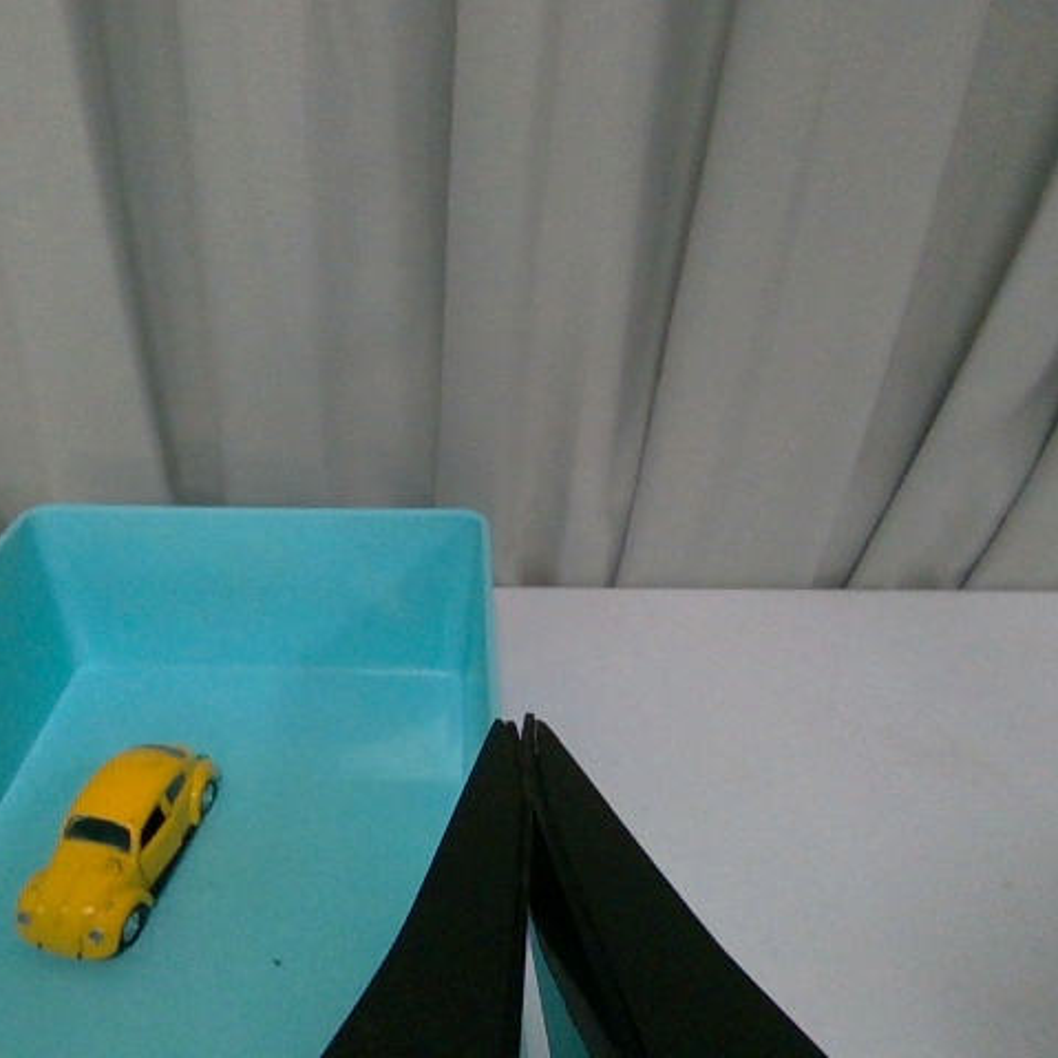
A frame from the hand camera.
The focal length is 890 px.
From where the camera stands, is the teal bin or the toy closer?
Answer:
Looks like the toy.
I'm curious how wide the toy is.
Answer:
My estimate is 1.8 inches.
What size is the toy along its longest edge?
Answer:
Somewhere around 3.7 inches.
